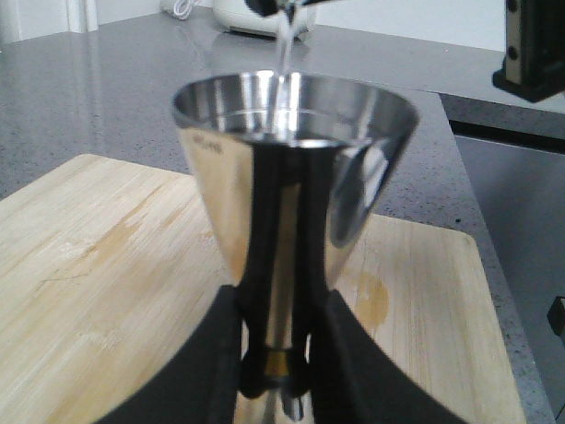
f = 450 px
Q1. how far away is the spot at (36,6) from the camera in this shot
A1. 68.6 centimetres

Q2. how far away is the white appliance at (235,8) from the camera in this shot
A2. 88.4 centimetres

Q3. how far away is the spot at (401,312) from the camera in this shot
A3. 22.3 centimetres

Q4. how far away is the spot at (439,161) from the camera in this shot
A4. 45.2 centimetres

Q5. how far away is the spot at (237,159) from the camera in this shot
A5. 7.0 centimetres

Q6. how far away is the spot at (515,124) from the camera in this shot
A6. 69.5 centimetres

